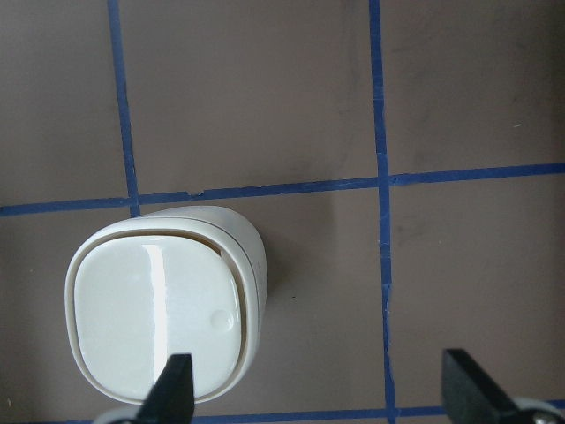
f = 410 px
How far ahead along the tool axis is the lid from the TCP in millimeters? No need to be exact. Don't use digits. One hundred four millimetres
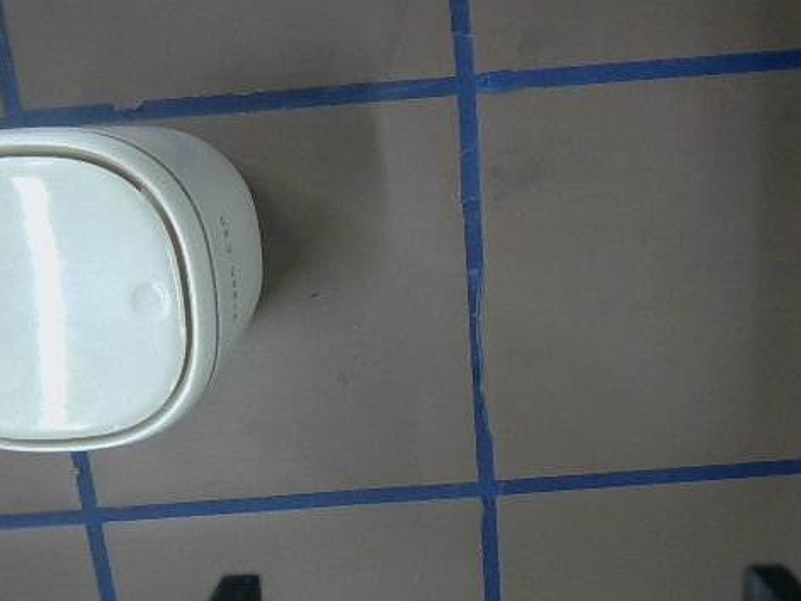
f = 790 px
How far ahead along the tool axis is the lid from the TCP in millimeters? No need to be exact. Don't use digits. One hundred forty-five millimetres
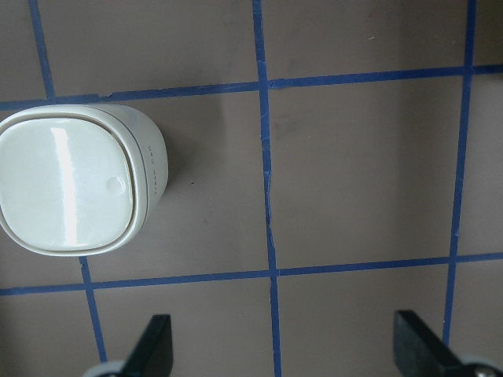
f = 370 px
How far ahead along the tool axis is the lid from the TCP in millimeters? No need to be exact. Don't use digits. One hundred forty-three millimetres
